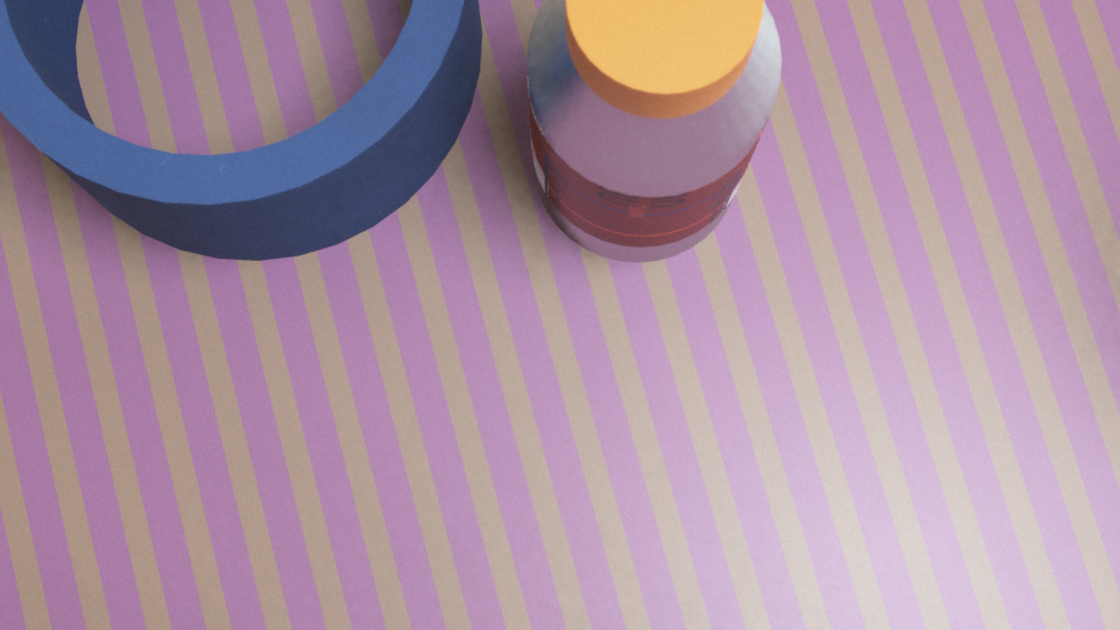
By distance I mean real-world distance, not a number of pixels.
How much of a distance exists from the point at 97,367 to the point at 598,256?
10.4cm

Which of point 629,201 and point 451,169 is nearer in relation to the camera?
point 629,201

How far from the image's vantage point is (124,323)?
337 mm

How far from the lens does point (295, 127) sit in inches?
13.56

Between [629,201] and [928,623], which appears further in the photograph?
[928,623]

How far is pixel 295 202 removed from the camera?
0.989 feet

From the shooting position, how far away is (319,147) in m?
0.294

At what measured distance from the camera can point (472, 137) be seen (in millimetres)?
344

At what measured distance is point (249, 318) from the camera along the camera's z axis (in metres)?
0.337

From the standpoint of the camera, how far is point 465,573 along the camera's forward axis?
0.329m

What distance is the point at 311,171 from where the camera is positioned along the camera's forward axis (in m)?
0.293

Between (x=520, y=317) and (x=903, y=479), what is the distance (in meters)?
0.083

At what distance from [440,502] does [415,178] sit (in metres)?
0.065

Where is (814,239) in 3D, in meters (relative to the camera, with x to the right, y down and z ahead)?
(0.052, -0.015, 0.340)

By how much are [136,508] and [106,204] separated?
61mm

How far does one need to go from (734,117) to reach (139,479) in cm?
14.4

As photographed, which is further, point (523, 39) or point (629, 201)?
point (523, 39)

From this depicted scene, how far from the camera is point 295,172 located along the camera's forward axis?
0.293 metres

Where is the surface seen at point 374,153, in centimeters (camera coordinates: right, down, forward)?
(-3.3, -2.9, 29.9)

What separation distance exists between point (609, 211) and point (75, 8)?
4.99 inches

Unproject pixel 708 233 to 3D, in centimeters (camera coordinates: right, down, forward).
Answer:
(3.0, -1.7, 33.8)
